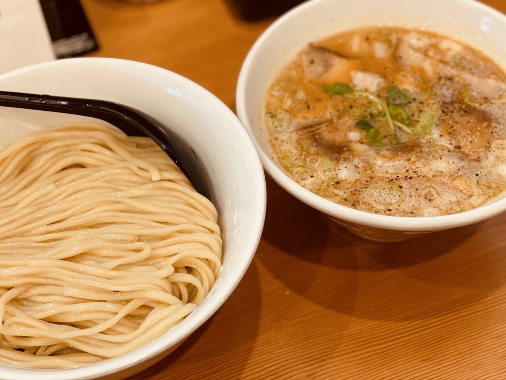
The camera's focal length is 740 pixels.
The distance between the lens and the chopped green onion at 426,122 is 42.1 centimetres.
